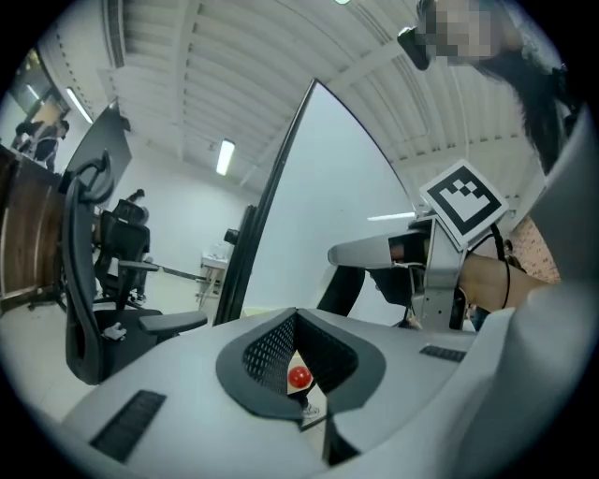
Between point (296, 305) and point (227, 225), the greater distance from the camera belongs to point (227, 225).
Between point (227, 225) and point (296, 305), the distance is 3.35 m.
